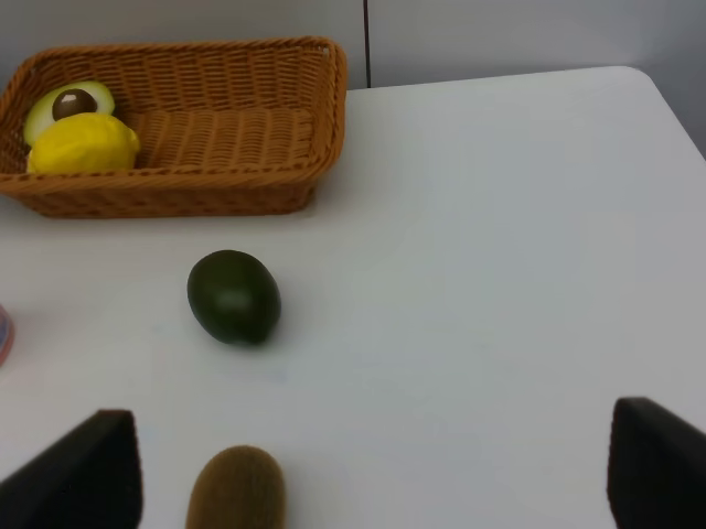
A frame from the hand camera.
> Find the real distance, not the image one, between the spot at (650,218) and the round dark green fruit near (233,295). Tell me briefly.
Straight line: 33.6cm.
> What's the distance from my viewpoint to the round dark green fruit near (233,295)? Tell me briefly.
Maybe 42.9cm.
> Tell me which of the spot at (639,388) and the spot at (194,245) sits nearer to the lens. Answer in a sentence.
The nearer one is the spot at (639,388).
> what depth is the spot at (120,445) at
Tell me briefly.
11.1cm from the camera.
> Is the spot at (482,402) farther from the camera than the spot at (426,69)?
no
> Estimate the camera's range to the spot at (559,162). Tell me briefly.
58.8cm from the camera.
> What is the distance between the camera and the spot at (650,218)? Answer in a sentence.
The depth is 53.4cm.
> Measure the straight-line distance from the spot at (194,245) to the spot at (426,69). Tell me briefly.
Around 33.3cm.
